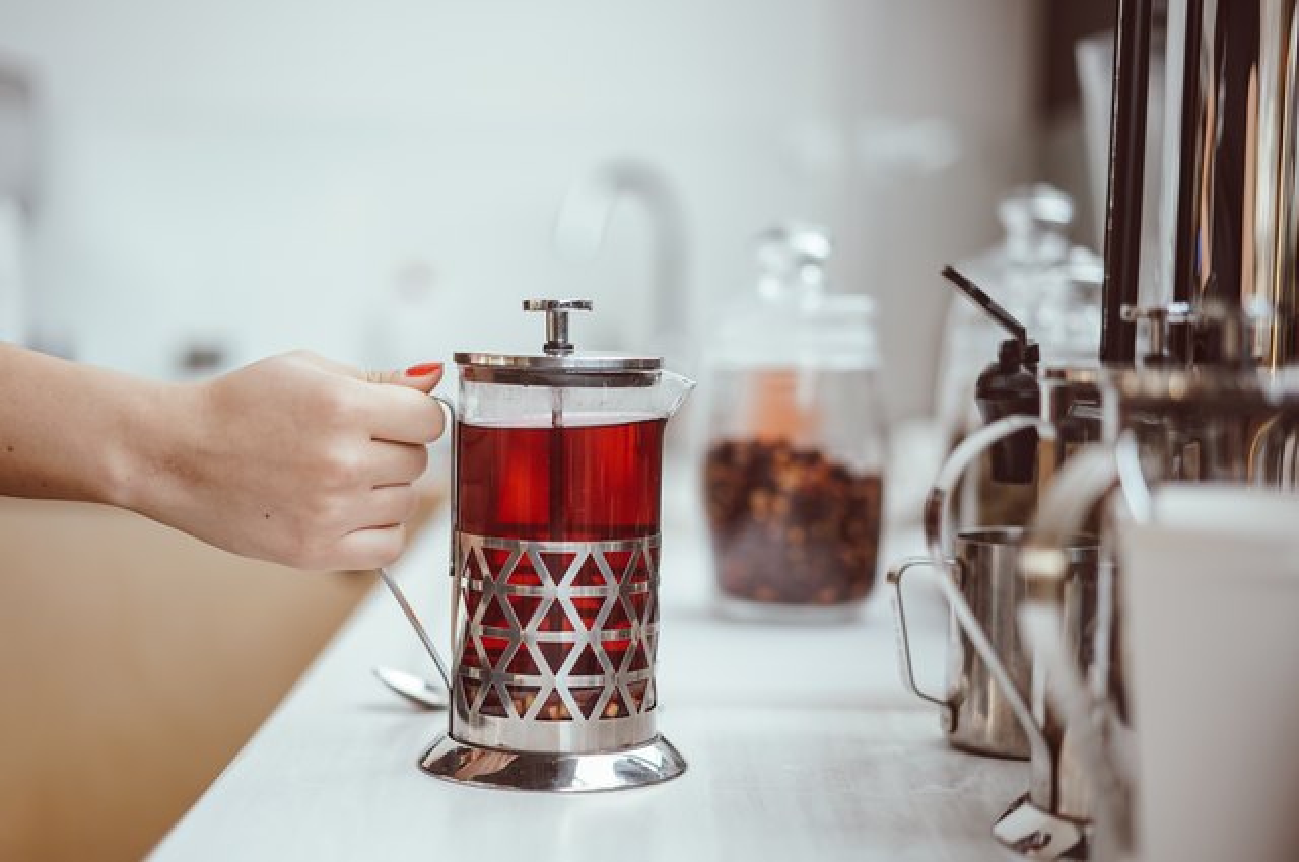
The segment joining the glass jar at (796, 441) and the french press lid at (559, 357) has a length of 21.0 inches.
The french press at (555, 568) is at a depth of 39.5 inches.
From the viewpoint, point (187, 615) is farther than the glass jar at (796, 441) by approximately 13.2 inches.
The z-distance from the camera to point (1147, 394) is 31.9 inches.
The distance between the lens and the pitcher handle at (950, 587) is 36.1 inches.
